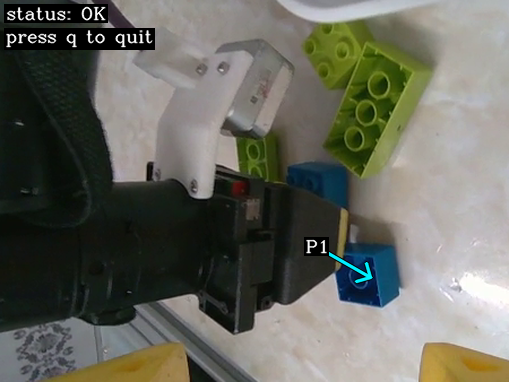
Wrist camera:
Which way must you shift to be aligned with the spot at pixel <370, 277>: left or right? Right, that's it.
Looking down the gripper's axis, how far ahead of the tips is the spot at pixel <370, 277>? Looks like 14.2 centimetres.
